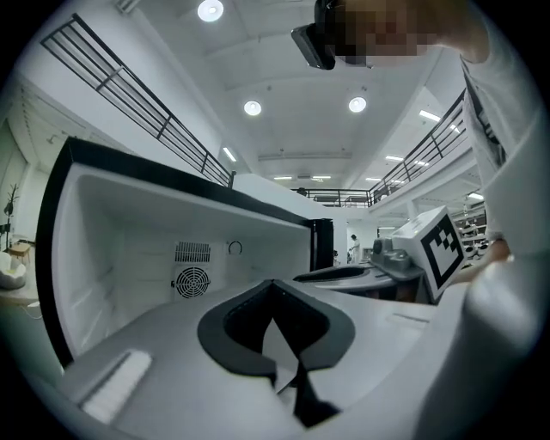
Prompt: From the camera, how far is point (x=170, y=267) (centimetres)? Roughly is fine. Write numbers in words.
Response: twenty-four centimetres

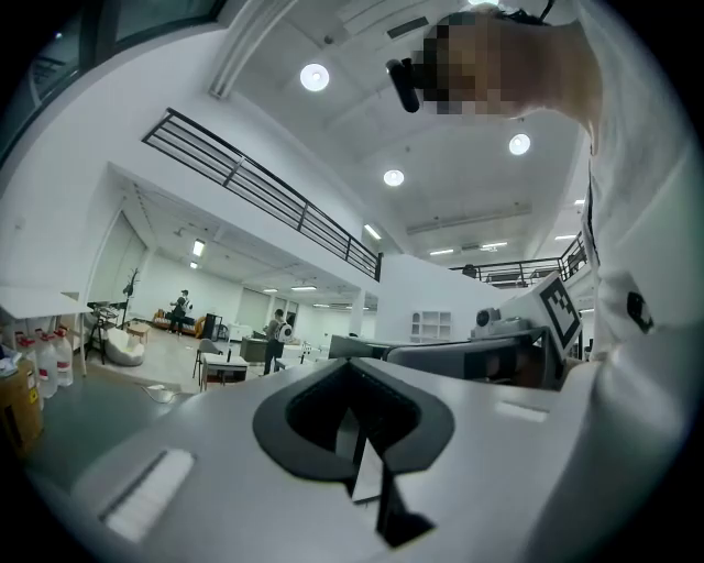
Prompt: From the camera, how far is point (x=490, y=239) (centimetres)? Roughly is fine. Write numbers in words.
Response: five hundred sixty-six centimetres

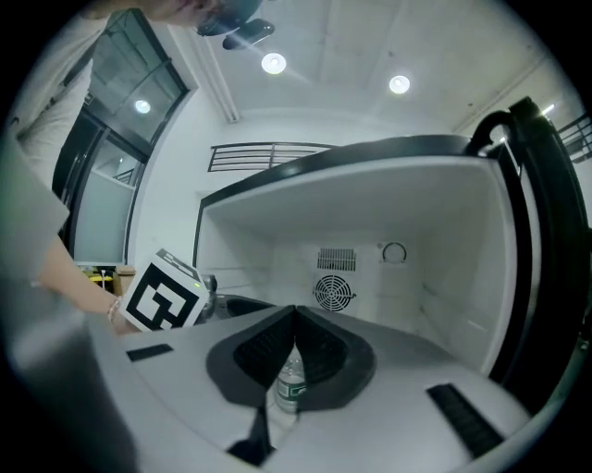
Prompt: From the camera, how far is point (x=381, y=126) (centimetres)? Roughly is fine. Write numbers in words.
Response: three hundred three centimetres

